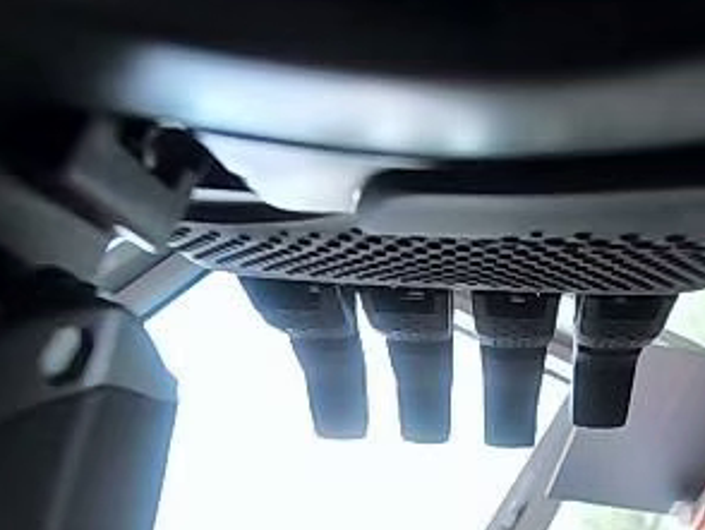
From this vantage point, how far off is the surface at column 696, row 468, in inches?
34.1 in
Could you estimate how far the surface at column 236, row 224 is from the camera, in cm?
8.3 cm
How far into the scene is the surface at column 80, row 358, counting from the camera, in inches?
2.7 in
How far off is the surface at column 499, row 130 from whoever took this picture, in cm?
5.6 cm
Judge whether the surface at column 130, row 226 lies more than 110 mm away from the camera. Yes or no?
No
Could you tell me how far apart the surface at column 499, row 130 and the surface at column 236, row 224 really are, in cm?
3.6 cm
